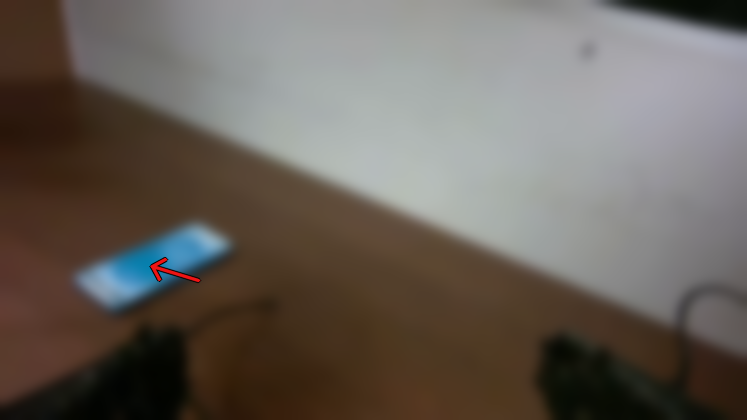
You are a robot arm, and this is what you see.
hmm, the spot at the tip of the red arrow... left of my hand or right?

left

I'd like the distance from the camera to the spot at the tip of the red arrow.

43 cm

